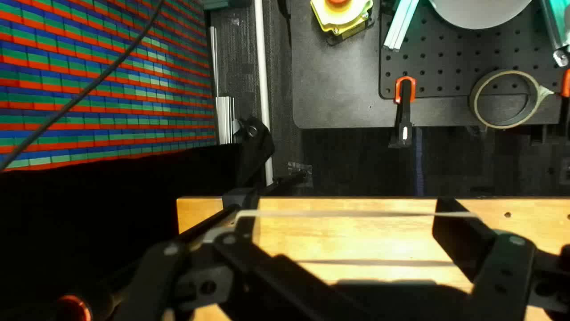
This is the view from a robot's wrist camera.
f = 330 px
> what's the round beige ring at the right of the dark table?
a roll of tape
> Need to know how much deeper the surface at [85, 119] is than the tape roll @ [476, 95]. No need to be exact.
284 millimeters
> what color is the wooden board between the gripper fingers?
light yellowish tan
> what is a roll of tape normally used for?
it's used for sticking, sealing or masking things.
